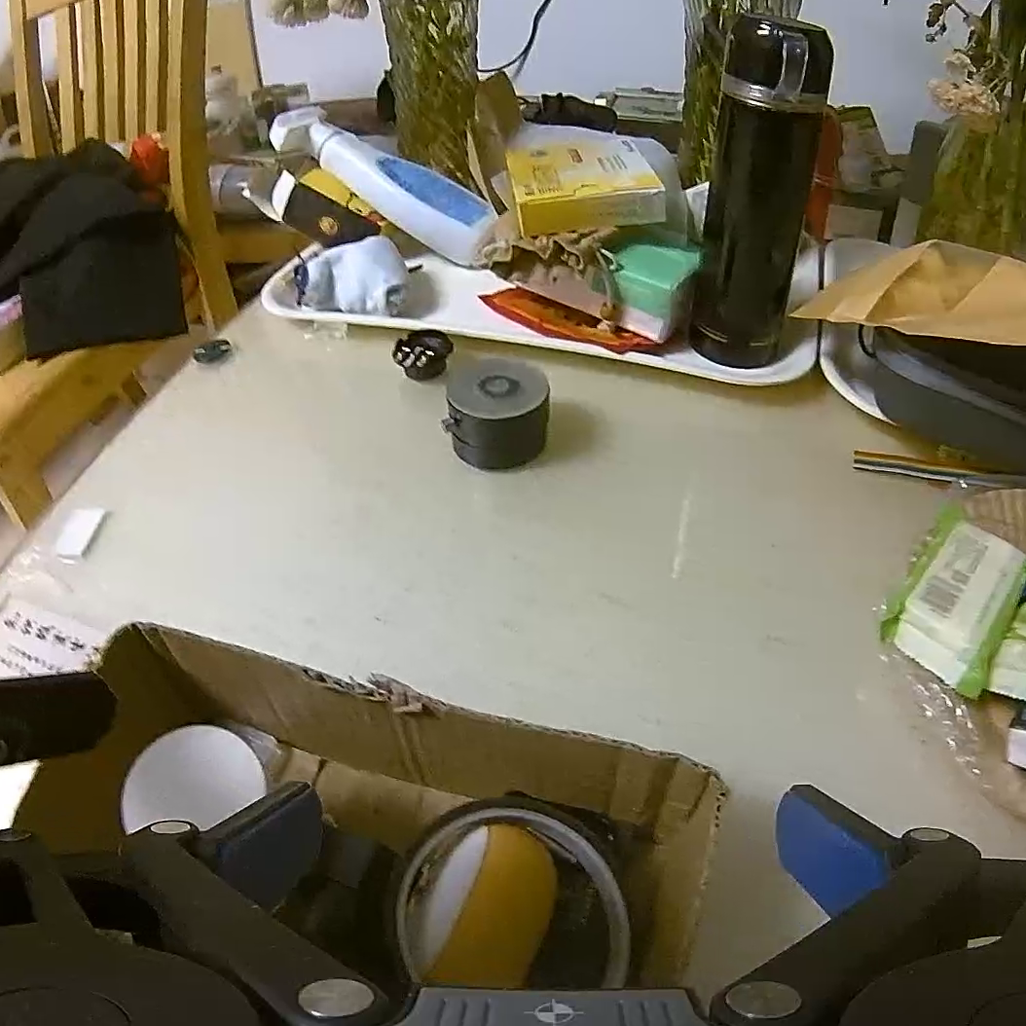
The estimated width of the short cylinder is 6 centimetres.
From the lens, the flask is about 37 centimetres away.
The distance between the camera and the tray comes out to 50 centimetres.
